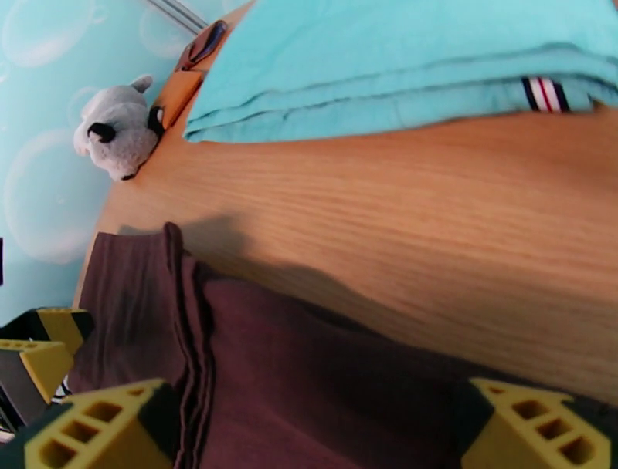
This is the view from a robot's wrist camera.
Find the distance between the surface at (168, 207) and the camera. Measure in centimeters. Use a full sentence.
The camera is separated from the surface at (168, 207) by 30 centimeters.
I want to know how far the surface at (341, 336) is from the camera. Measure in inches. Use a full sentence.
The distance between the lens and the surface at (341, 336) is 5 inches.
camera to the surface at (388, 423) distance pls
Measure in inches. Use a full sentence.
The surface at (388, 423) lies at roughly 4 inches from the camera.
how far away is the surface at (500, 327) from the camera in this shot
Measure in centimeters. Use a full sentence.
In this image, the depth of the surface at (500, 327) is roughly 11 centimeters.
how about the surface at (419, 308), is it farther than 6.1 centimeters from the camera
Yes
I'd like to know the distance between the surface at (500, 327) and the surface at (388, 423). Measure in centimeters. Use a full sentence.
From the surface at (500, 327) to the surface at (388, 423) it is 6 centimeters.
